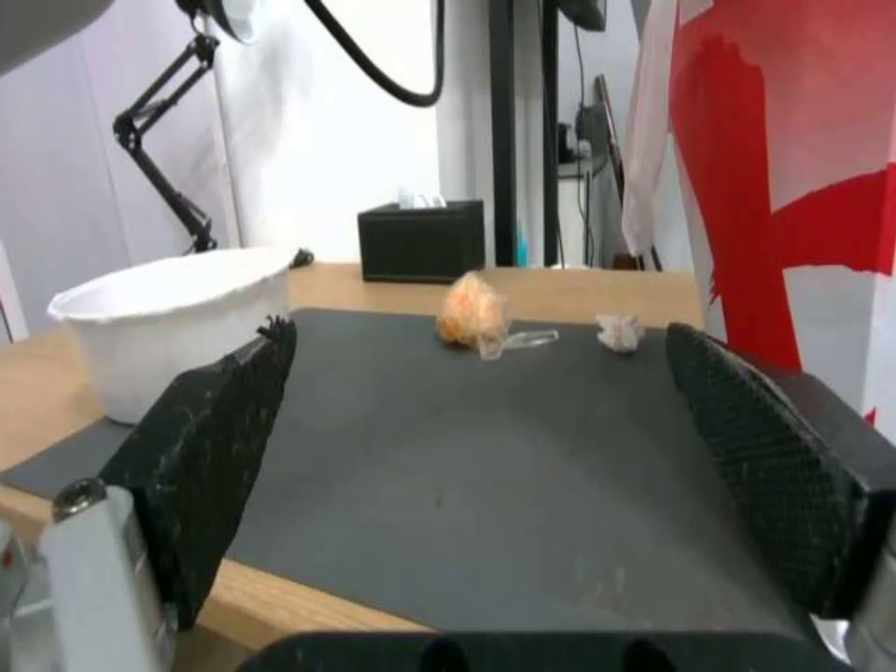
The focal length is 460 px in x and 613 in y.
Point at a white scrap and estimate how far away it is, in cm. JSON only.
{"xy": [621, 334], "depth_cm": 47.8}
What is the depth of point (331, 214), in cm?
98.8
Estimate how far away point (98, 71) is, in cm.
112.0
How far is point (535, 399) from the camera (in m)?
0.415
